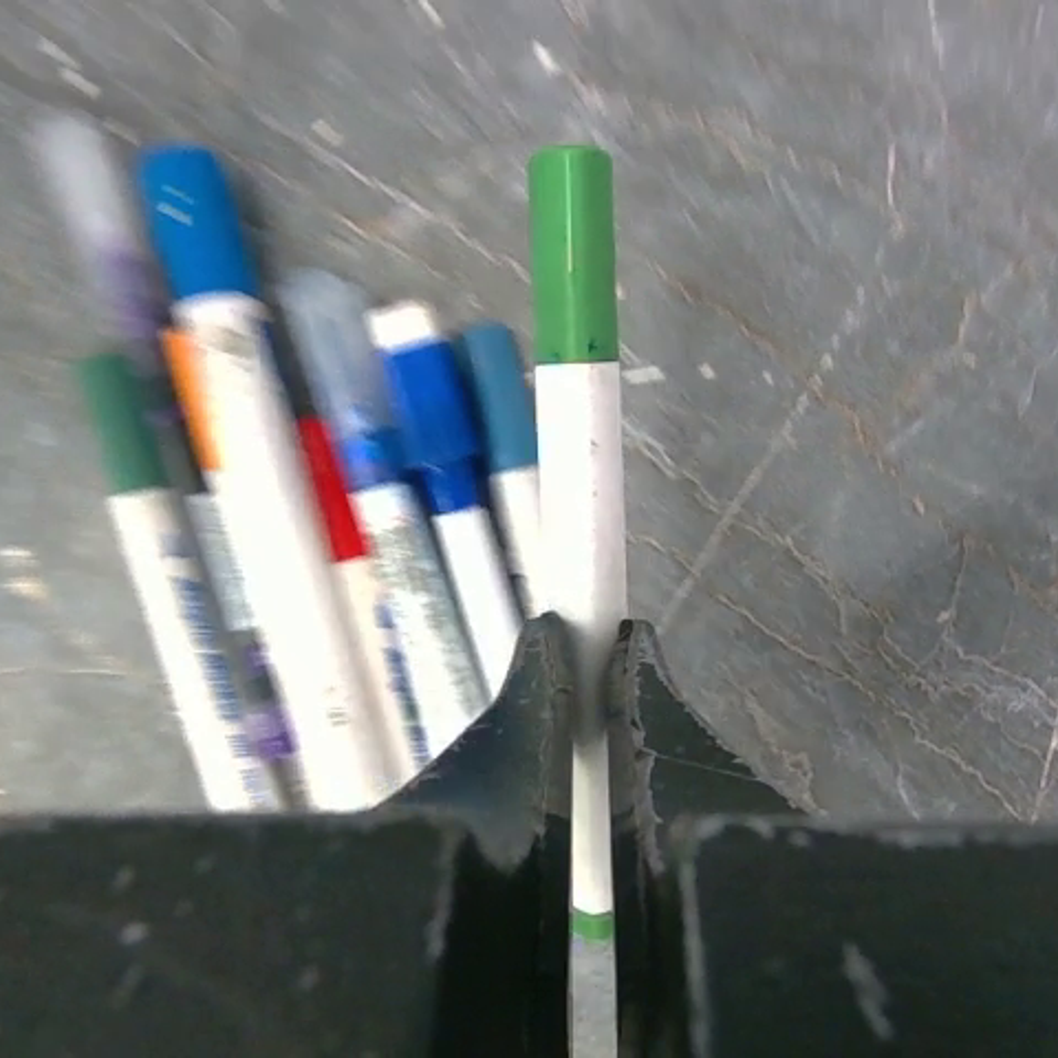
Check whether the blue pen cap seen at 195,221 measures more than 0.034 m from side to side. Yes or no?
No.
Check whether the green cap seen at 569,170 measures more than 0.03 m from side to side. Yes or no?
No.
Nearer to camera: the red cap seen at 318,450, or the green cap seen at 569,170?
The green cap.
How long is the blue pen cap seen at 195,221, measured along its longest visible side, in metres?
Around 0.030 m.
How long is the green cap seen at 569,170 from one end to the other, in metres?
Around 0.030 m.
